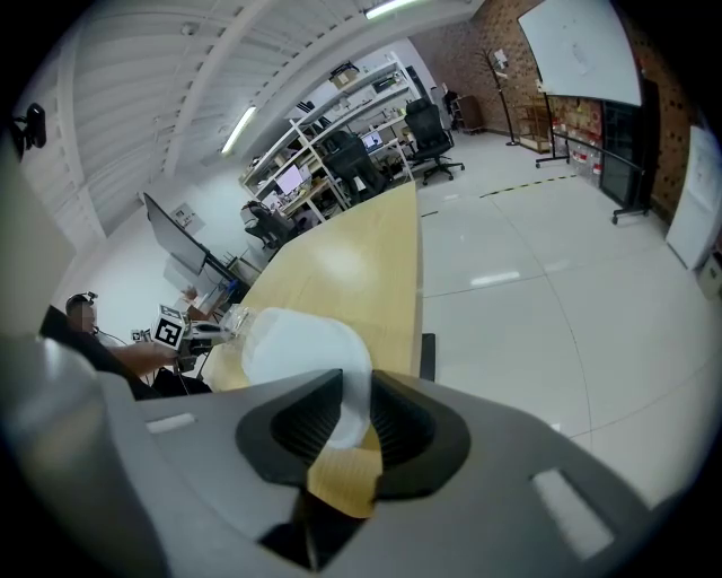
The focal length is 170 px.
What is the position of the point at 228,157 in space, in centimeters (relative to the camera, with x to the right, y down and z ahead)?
(-306.3, -295.8, 275.2)

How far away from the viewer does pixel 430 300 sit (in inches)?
39.45

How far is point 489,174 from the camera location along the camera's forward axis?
1.536 m

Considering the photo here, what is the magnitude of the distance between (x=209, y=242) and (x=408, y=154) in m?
3.758

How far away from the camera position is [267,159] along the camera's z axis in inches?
109.61

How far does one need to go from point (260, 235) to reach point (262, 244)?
18.28 inches

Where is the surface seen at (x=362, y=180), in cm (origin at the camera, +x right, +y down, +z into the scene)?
(1.0, -115.1, 167.8)

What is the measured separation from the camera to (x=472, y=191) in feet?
4.902

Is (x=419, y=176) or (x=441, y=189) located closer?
(x=441, y=189)

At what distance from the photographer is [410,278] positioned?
0.646 ft

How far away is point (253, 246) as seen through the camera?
317.7cm

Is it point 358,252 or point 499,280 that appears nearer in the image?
point 358,252

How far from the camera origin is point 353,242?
346mm

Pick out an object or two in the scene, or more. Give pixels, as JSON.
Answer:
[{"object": "slipper", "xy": [299, 344]}]

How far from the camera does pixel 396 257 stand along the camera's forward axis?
9.25 inches

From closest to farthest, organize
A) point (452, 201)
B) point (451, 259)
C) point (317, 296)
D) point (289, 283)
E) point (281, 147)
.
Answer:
point (317, 296), point (289, 283), point (451, 259), point (452, 201), point (281, 147)

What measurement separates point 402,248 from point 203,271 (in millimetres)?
2842

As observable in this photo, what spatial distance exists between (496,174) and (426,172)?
1096 millimetres
